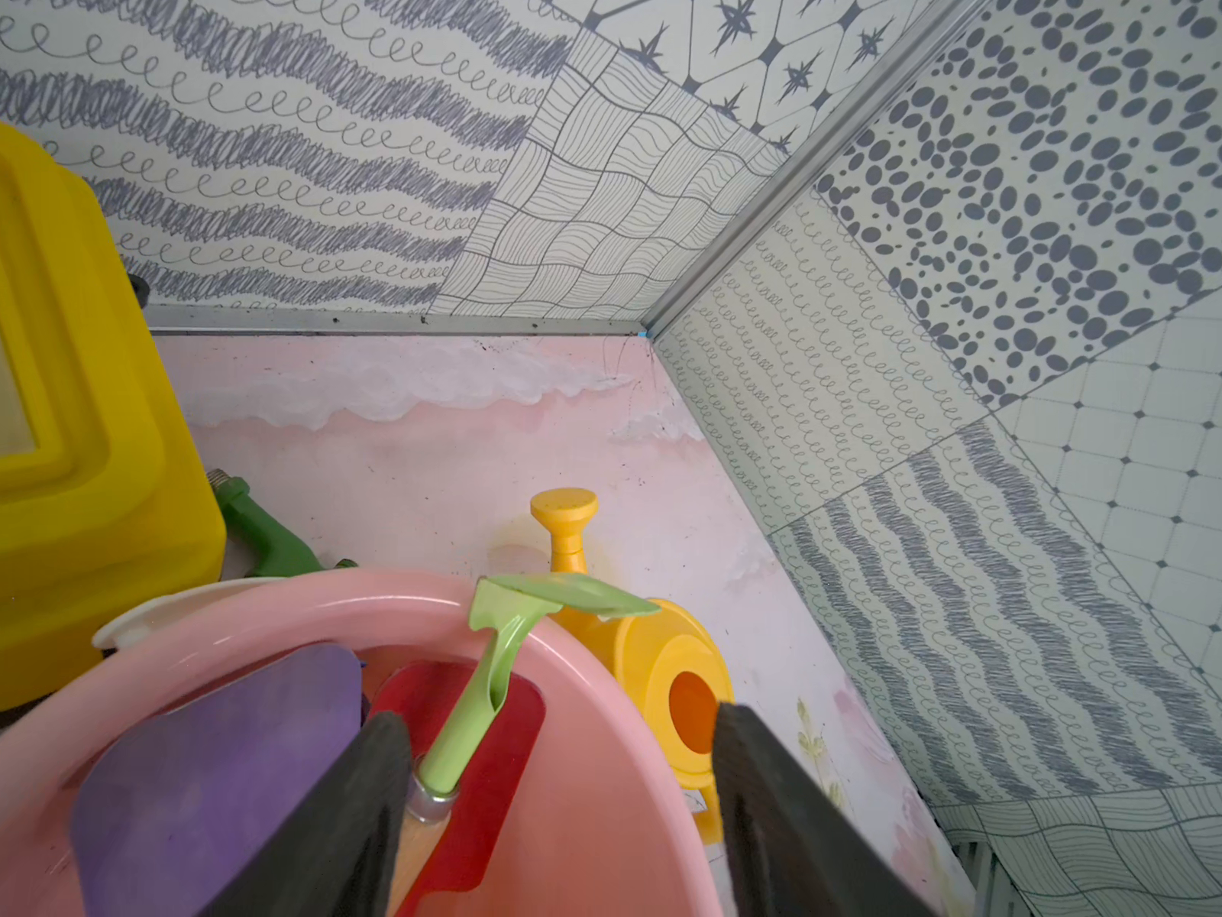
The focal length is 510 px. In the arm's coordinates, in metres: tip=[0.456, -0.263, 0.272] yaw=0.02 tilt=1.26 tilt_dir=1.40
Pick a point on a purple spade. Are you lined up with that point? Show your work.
Purple spade: at (185, 797)
Going straight down, the gripper lands at: (296, 868)
Offset right in the picture ≈ -0.057 m
Offset up in the picture ≈ 0.000 m
Picture right, in the arm's axes = (cos(yaw), sin(yaw)) = (cos(0.02), sin(0.02)) = (1.000, 0.020)
Picture up, in the arm's axes = (-sin(yaw), cos(yaw)) = (-0.020, 1.000)
Move = offset right × picture right + offset up × picture up = -0.057 × (1.000, 0.020) + 0.000 × (-0.020, 1.000) = (-0.057, -0.001) m
Target = tip + move = (0.456, -0.263) + (-0.057, -0.001) = (0.399, -0.264) m
Length of the move = √((-0.057)² + (-0.001)²) = 0.057 m
Lined up (within 0.02 m)? 0.057 ≥ 0.02, so no
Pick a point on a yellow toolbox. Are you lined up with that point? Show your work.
Yellow toolbox: at (28, 510)
Going straight down, the gripper lands at: (296, 868)
Offset right in the picture ≈ -0.112 m
Offset up in the picture ≈ 0.045 m
Picture right, in the arm's axes = (cos(yaw), sin(yaw)) = (cos(0.02), sin(0.02)) = (1.000, 0.020)
Picture up, in the arm's axes = (-sin(yaw), cos(yaw)) = (-0.020, 1.000)
Move = offset right × picture right + offset up × picture up = -0.112 × (1.000, 0.020) + 0.045 × (-0.020, 1.000) = (-0.113, 0.043) m
Target = tip + move = (0.456, -0.263) + (-0.113, 0.043) = (0.343, -0.220) m
Length of the move = √((-0.113)² + 0.043²) = 0.121 m
Lined up (within 0.02 m)? 0.121 ≥ 0.02, so no
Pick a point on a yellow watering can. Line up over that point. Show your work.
Yellow watering can: at (659, 654)
Going straight down, the gripper lands at: (296, 868)
Offset right in the picture ≈ 0.143 m
Offset up in the picture ≈ 0.087 m
Picture right, in the arm's axes = (cos(yaw), sin(yaw)) = (cos(0.02), sin(0.02)) = (1.000, 0.020)
Picture up, in the arm's axes = (-sin(yaw), cos(yaw)) = (-0.020, 1.000)
Move = offset right × picture right + offset up × picture up = 0.143 × (1.000, 0.020) + 0.087 × (-0.020, 1.000) = (0.141, 0.090) m
Target = tip + move = (0.456, -0.263) + (0.141, 0.090) = (0.597, -0.173) m
Length of the move = √(0.141² + 0.090²) = 0.167 m
Lined up before moving (within 0.02 m)? 0.167 ≥ 0.02, so no
